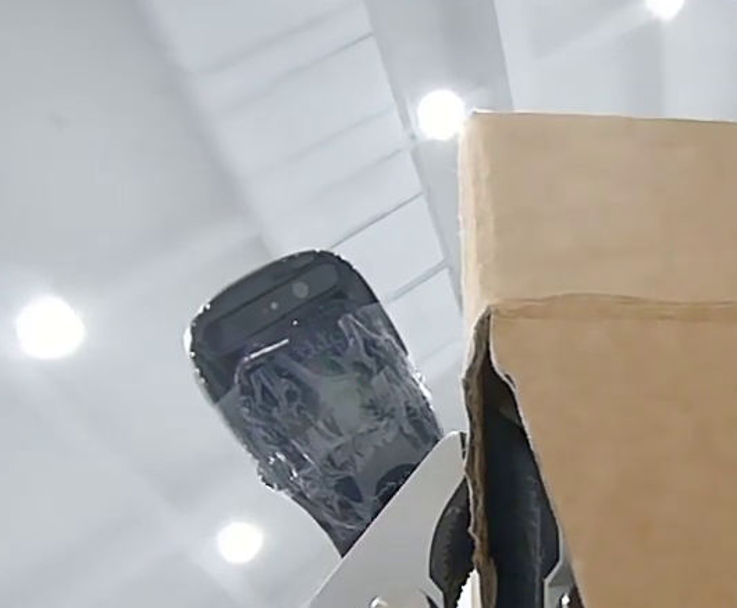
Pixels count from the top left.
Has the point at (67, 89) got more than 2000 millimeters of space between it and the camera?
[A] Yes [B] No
A
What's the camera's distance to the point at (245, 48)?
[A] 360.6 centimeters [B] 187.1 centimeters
A
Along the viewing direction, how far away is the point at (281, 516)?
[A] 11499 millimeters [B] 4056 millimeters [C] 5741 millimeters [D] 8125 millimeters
B
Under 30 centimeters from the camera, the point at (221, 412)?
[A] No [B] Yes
A
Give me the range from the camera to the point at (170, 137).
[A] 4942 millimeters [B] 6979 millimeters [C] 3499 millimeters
C
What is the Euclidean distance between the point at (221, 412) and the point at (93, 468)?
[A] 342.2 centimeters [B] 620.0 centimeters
A
